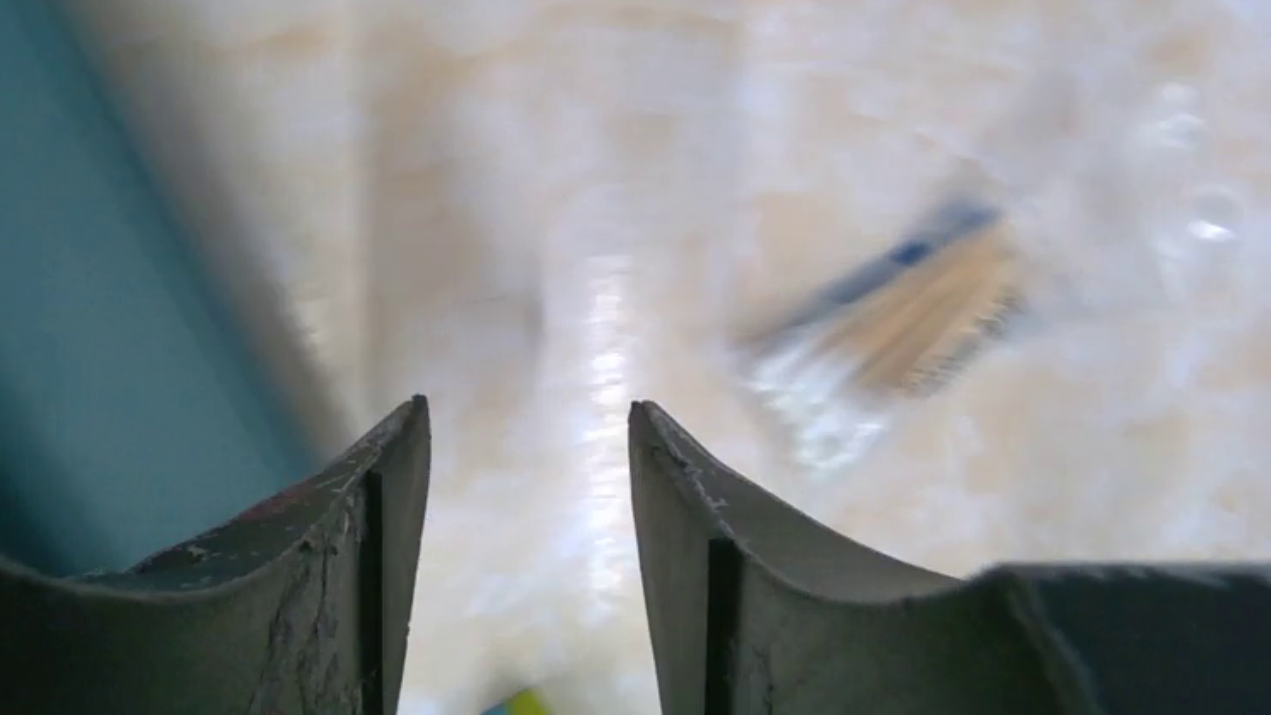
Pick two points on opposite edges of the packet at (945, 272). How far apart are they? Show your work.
Physical size: about 15.8 cm
Endpoints: (741, 372), (1203, 148)
Apparent size = sqrt((1203 - 741)^2 + (372 - 148)^2) = 513 px
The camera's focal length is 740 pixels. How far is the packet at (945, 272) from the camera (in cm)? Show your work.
Depth = focal length * physical size / apparent size = 740 * 15.8 / 513 = 22.8 cm
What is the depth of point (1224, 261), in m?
0.229
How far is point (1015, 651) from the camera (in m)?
0.034
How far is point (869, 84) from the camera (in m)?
0.201
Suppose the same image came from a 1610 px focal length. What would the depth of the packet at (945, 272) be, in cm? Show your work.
Depth = focal length * physical size / apparent size = 1610 * 15.8 / 513 = 49.6 cm
